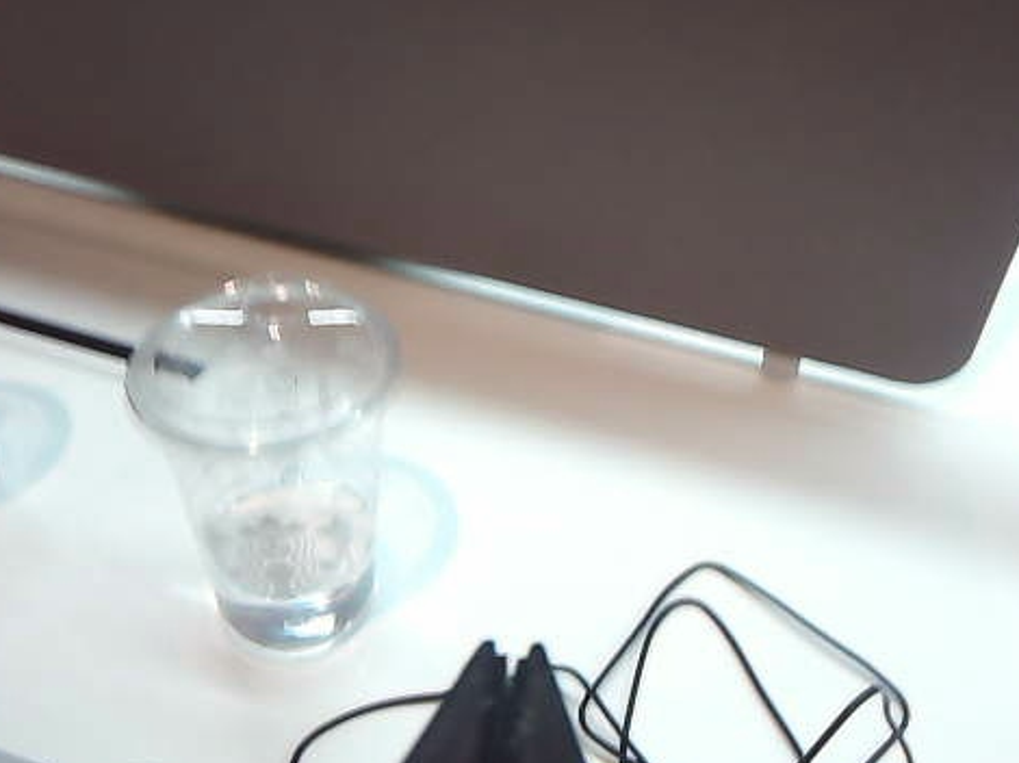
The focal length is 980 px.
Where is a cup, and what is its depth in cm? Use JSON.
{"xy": [261, 382], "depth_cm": 35.9}
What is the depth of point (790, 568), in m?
0.49
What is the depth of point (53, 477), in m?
0.50
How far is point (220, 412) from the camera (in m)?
0.34
